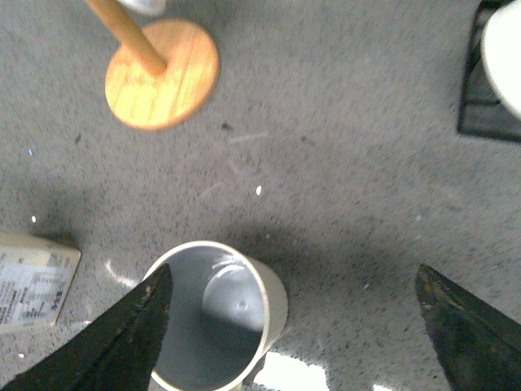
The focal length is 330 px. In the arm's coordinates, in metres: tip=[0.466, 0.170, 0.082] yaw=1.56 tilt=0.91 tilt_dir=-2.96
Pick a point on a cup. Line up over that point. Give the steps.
Cup: pixel (216, 313)
Going straight down, the gripper lands at: (320, 303)
Gap right in the image ≈ -0.084 m
Gap up in the image ≈ -0.008 m
Image right, in the arm's axes = (cos(yaw), sin(yaw)) = (cos(1.56), sin(1.56)) = (0.011, 1.000)
Image up, in the arm's axes = (-sin(yaw), cos(yaw)) = (-1.000, 0.011)
Move = gap right · image right + gap up · image up = -0.084 · (0.011, 1.000) + (-0.008) · (-1.000, 0.011) = (0.007, -0.084) m
Goal = tip + move = (0.466, 0.170) + (0.007, -0.084) = (0.473, 0.086) m
Length of the move = √(0.007² + (-0.084)²) = 0.084 m
Lined up before moving (within 0.02 m)? 0.084 ≥ 0.02, so no
